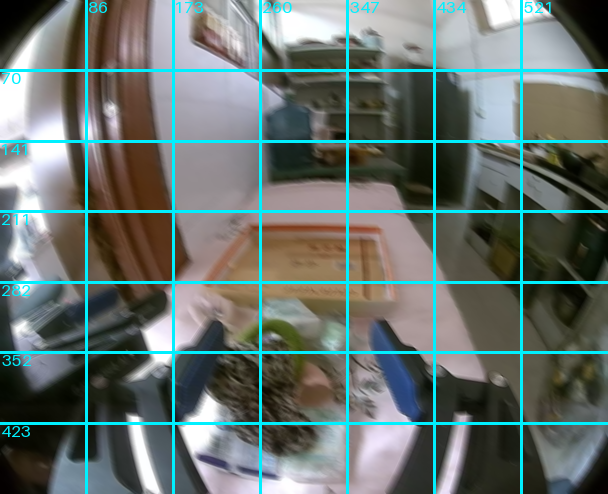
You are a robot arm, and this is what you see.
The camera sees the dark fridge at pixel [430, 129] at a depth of 1780 millimetres.
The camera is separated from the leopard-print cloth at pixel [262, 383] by 162 millimetres.
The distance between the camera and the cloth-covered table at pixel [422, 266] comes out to 414 millimetres.
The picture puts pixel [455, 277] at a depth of 1172 millimetres.
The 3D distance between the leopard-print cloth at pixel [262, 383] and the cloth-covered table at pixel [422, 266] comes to 376 millimetres.
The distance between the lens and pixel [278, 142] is 1277 millimetres.
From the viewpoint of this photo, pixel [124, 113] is 254 millimetres away.
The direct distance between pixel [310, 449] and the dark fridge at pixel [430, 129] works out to 2509 millimetres.
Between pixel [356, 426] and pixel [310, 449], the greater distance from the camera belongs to pixel [356, 426].
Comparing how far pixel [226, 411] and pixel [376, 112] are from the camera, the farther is pixel [376, 112].
